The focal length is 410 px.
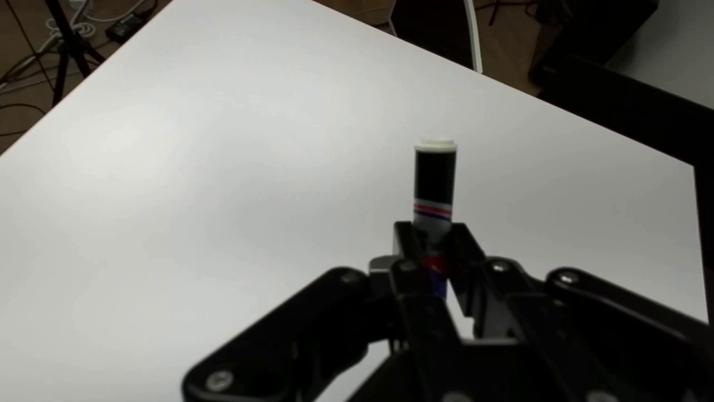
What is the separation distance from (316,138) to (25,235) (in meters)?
0.308

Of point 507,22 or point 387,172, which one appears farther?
point 507,22

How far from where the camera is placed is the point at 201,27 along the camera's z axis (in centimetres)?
55.8

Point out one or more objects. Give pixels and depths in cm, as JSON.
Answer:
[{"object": "tilted pen", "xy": [435, 176], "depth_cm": 15.5}]

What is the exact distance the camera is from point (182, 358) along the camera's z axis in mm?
361

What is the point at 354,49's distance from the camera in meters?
0.603

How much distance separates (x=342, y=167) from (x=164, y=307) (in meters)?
0.242

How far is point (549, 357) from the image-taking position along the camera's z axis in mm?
81

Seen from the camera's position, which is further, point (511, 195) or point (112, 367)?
point (511, 195)

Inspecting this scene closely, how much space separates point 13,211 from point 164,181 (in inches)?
5.28

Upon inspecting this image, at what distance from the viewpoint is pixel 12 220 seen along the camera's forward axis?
1.268 feet

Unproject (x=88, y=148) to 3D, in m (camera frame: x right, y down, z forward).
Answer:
(-0.289, -0.058, 0.438)

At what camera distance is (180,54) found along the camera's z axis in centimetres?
52.8

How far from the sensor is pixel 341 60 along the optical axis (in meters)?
0.586

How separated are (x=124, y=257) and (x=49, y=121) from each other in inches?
7.32

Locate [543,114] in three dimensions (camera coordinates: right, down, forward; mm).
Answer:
(280, -135, 625)

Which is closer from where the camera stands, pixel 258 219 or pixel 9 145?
pixel 258 219

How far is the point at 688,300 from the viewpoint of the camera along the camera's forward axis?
0.513m
